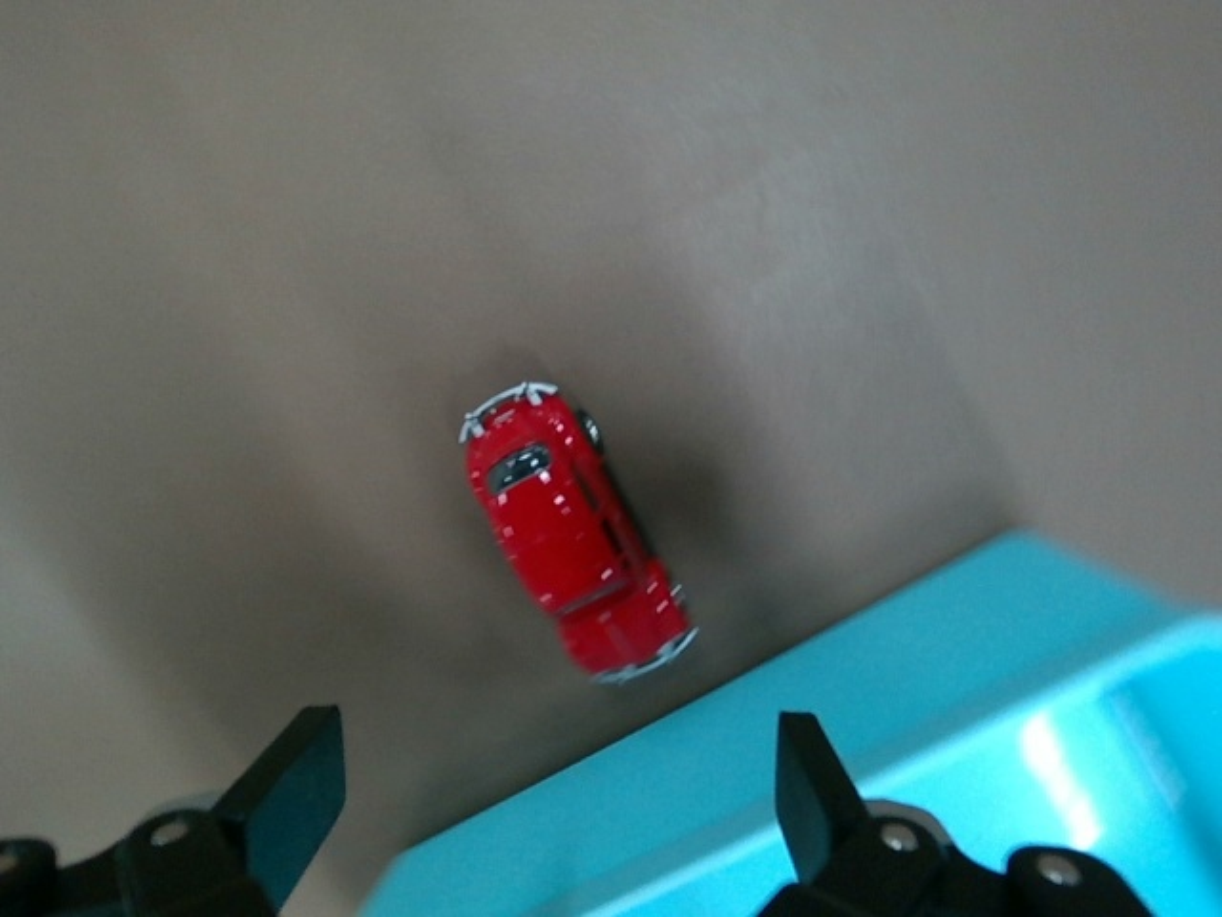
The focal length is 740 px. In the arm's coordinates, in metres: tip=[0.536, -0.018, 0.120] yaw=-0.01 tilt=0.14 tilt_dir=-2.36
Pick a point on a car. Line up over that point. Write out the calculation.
Car: at (566, 530)
Going straight down, the gripper lands at: (607, 581)
Error right in the picture ≈ -0.013 m
Error up in the picture ≈ 0.018 m
Picture right, in the arm's axes = (cos(yaw), sin(yaw)) = (cos(-0.01), sin(-0.01)) = (1.000, -0.010)
Picture up, in the arm's axes = (-sin(yaw), cos(yaw)) = (0.010, 1.000)
Move = error right · picture right + error up · picture up = -0.013 · (1.000, -0.010) + 0.018 · (0.010, 1.000) = (-0.013, 0.018) m
New position = tip + move = (0.536, -0.018) + (-0.013, 0.018) = (0.523, 0.000) m
Length of the move = √((-0.013)² + 0.018²) = 0.022 m
Lined up already (within 0.02 m)? 0.022 ≥ 0.02, so no
